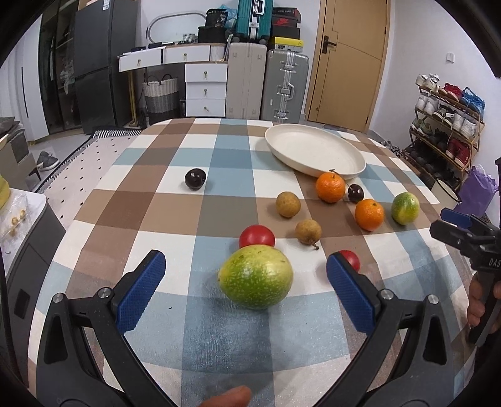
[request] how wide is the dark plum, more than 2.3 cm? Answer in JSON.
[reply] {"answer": true}
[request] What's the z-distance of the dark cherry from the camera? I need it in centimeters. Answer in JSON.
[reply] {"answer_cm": 31.4}
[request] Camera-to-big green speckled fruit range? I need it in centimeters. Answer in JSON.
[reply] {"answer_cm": 14.5}
